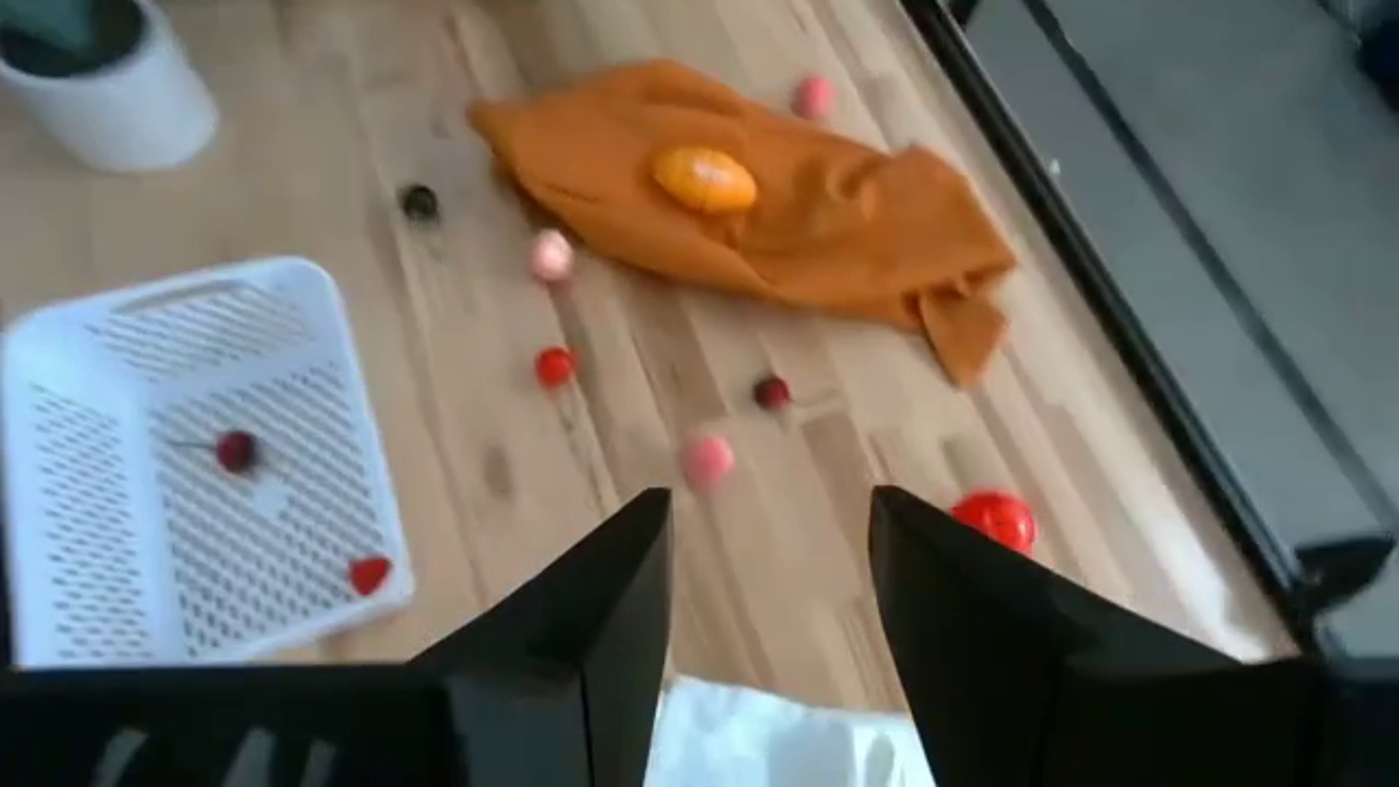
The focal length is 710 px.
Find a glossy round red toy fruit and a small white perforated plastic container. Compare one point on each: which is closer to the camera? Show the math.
Glossy round red toy fruit: pixel (993, 512), depth ≈ 44.7 cm
Small white perforated plastic container: pixel (178, 558), depth ≈ 38.4 cm
Comparison: 38.4 < 44.7
Closer: small white perforated plastic container
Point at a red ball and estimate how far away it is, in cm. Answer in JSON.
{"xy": [556, 359], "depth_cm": 45.3}
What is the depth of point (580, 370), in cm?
47.5
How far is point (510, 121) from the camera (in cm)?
48.4
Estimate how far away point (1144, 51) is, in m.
2.12
